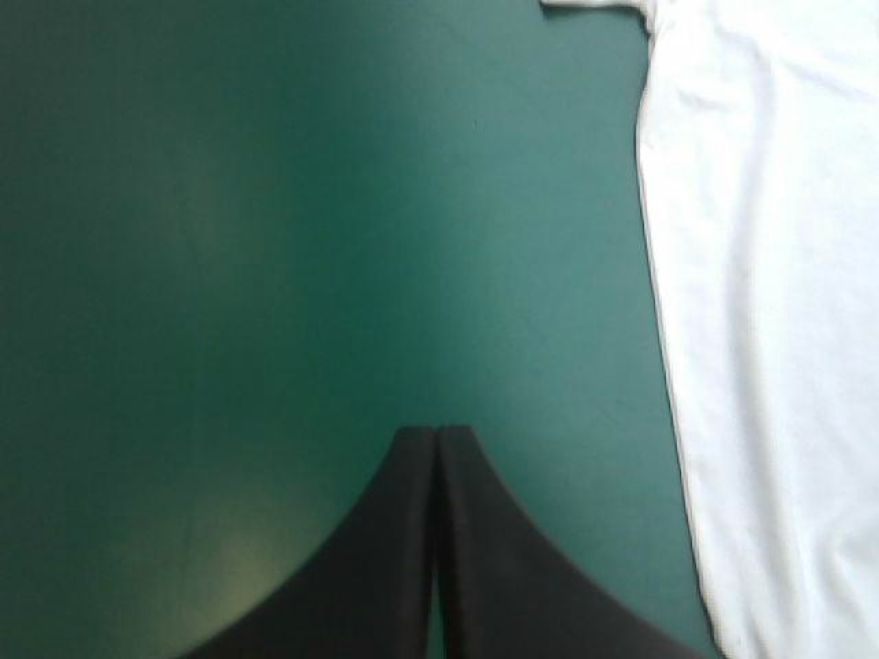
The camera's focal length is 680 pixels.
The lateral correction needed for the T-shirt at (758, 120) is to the right.
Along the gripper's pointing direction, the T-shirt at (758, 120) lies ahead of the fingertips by 309 millimeters.
